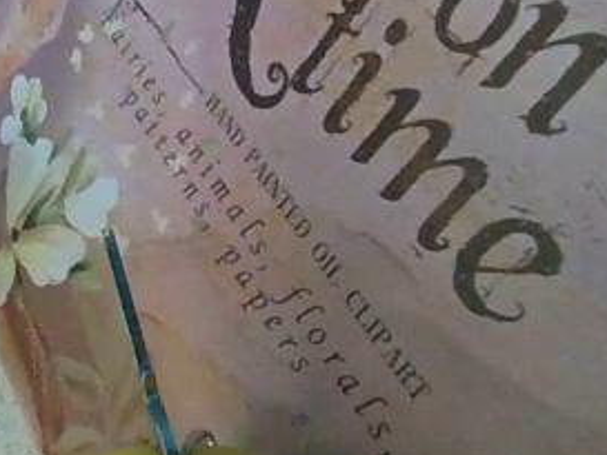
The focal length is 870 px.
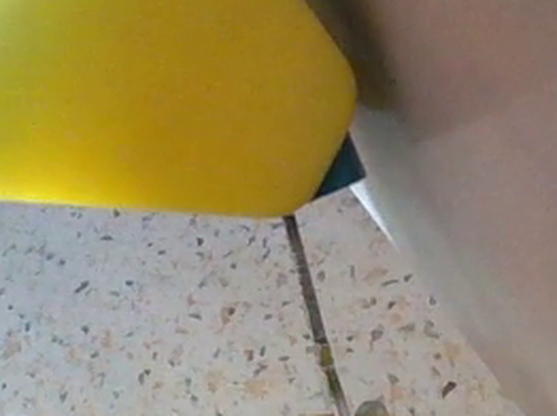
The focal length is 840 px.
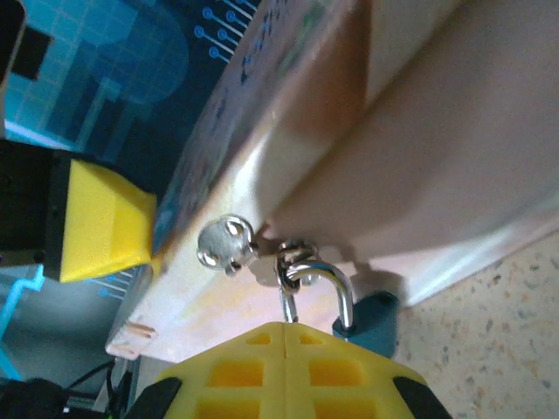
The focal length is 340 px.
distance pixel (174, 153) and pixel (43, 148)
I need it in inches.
My estimate is 21.3 inches.

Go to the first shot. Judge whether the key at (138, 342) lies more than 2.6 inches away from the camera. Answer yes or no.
Yes.

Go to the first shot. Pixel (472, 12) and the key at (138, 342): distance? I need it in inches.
Around 2.4 inches.

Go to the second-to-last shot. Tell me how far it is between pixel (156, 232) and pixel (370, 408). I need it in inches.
I'd say 3.1 inches.

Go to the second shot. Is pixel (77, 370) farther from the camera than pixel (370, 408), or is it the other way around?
Pixel (77, 370), it's more distant.

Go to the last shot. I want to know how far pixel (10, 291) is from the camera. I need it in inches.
About 25.8 inches from the camera.

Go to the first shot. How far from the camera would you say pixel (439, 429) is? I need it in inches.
Roughly 3.4 inches from the viewpoint.

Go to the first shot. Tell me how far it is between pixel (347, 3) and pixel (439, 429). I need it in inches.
Around 1.8 inches, point to point.

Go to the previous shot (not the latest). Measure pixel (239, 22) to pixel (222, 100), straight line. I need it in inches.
roughly 0.3 inches

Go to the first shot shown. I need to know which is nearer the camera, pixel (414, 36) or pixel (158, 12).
Pixel (414, 36), by the look of it.

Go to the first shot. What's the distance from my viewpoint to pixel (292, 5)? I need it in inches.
Close to 4.0 inches.

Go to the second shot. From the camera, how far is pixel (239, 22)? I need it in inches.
Approximately 2.7 inches.

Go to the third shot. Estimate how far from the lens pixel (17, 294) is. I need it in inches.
26.0 inches from the camera.

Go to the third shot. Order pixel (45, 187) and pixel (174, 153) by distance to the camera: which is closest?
Should be pixel (45, 187).

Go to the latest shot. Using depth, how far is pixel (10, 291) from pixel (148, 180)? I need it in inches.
About 13.3 inches.

